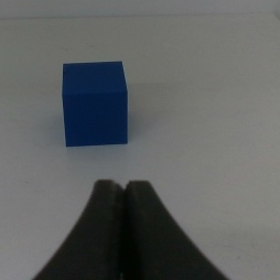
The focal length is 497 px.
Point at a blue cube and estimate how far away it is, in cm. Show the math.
Position in the image: (95, 105)
Endpoints: (93, 62), (97, 144)
Size in pixels = √((97 − 93)² + (144 − 62)²) = 82 px
True size ≈ 6.9 cm
Distance = focal length × true size / size in pixels = 497 × 6.9 / 82 = 41.8 cm
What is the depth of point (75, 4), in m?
0.653
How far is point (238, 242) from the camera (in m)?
0.312
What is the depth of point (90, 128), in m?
0.395
